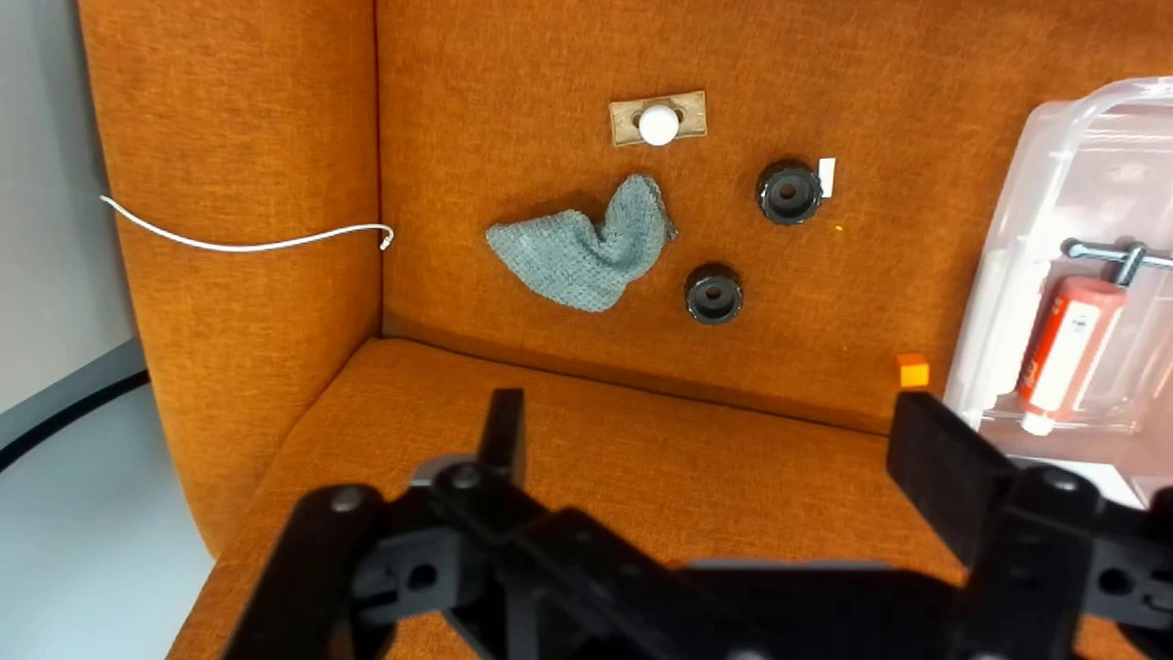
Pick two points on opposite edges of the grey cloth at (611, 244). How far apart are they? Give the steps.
Actual span ≈ 16.5 cm
Endpoints: (520, 278), (671, 223)
Span in the image = √((671 − 520)² + (278 − 223)²) = 161 px
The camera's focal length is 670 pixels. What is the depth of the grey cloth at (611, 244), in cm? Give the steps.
Distance = focal length × actual span / span in the image = 670 × 16.5 / 161 = 68.7 cm
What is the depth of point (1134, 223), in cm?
62.9
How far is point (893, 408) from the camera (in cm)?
74.6
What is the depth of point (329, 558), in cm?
9.4
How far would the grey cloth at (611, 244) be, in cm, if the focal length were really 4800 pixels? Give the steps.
Distance = focal length × actual span / span in the image = 4800 × 16.5 / 161 = 491.9 cm
